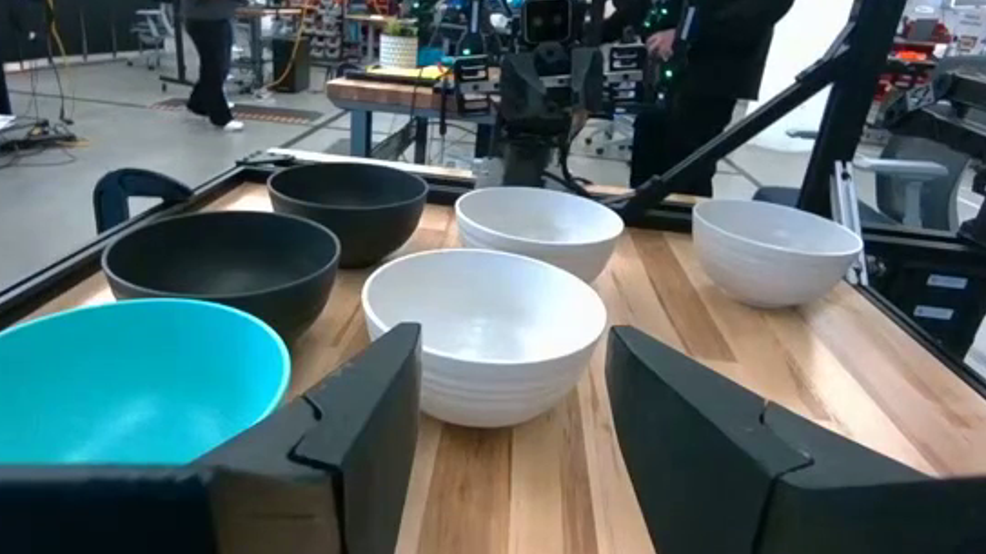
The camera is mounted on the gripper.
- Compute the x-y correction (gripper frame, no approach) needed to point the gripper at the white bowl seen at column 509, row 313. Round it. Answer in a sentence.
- In the gripper's frame, pointing the fingers straight at the white bowl seen at column 509, row 313 calls for a shift of 2 centimetres to the right and 14 centimetres down.
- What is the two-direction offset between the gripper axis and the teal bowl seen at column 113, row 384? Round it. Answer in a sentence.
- Aligning the claw with the teal bowl seen at column 113, row 384 in the gripper's frame takes 20 centimetres to the left and 12 centimetres down.
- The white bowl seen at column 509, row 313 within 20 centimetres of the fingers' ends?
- no
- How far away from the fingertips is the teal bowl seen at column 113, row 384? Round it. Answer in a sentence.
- The distance separating the teal bowl seen at column 113, row 384 from the fingertips is 30 centimetres.
